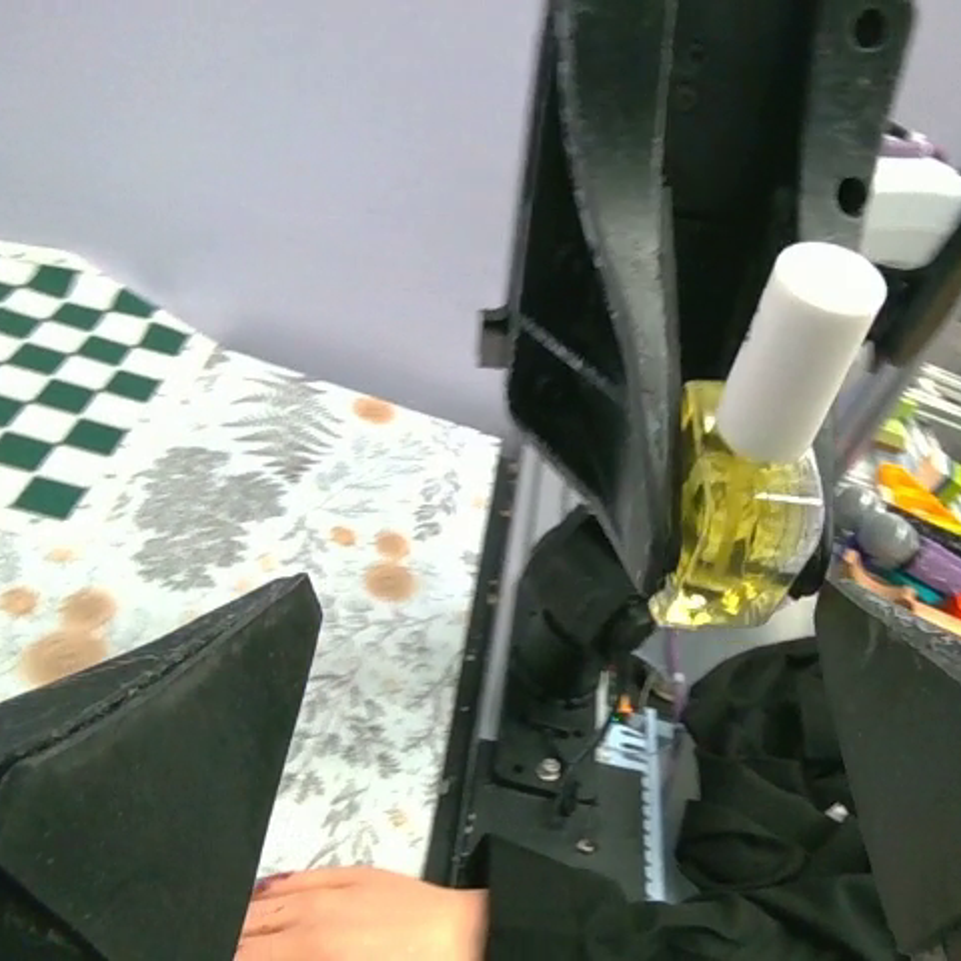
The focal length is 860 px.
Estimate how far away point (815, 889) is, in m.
0.51
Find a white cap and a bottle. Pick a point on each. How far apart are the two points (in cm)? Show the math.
White cap: pixel (823, 299), depth ≈ 11.4 cm
Bottle: pixel (751, 501), depth ≈ 14.0 cm
Difference across the image ≈ 2.8 cm
Depth difference = 14.0 − 11.4 = 2.6 cm
Total distance = √(difference across the image² + depth difference²) = √(2.8² + 2.6²) = 3.8 cm
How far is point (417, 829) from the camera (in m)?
0.51
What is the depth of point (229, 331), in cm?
83.6
